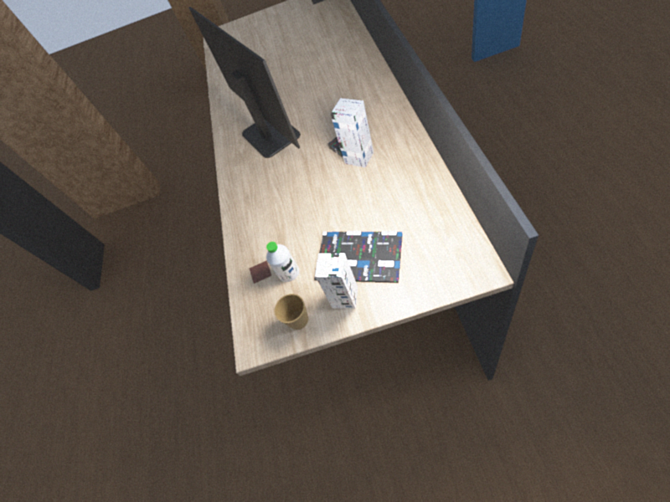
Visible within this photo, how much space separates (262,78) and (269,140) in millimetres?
377

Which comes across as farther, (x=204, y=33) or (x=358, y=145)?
(x=204, y=33)

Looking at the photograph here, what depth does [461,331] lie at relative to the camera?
194.4 cm

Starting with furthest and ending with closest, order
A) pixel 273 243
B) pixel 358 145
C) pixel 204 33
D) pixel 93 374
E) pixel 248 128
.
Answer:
pixel 93 374 > pixel 248 128 > pixel 204 33 > pixel 358 145 > pixel 273 243

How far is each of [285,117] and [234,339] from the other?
0.690 metres

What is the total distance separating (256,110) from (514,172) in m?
1.582

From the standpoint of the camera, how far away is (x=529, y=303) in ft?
6.372

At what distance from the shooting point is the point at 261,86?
1.284m

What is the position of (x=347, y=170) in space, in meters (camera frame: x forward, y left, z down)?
(1.420, -0.045, -0.279)

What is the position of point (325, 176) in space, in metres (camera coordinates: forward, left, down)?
(1.428, 0.033, -0.257)

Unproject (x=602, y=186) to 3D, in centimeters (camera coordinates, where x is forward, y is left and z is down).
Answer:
(218.3, -141.8, -34.0)

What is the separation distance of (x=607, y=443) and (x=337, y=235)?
134.4cm

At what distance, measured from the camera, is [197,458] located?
1.907 m

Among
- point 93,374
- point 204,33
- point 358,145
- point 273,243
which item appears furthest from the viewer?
point 93,374

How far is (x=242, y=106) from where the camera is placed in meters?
1.761

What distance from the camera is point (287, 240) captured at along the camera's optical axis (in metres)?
1.316

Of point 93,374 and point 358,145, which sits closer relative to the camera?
point 358,145

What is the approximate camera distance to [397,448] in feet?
5.716

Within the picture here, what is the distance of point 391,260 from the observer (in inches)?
46.32

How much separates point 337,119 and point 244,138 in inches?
20.45

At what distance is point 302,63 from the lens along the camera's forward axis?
6.014 ft

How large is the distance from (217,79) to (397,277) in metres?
1.378

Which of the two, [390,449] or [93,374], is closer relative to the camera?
[390,449]
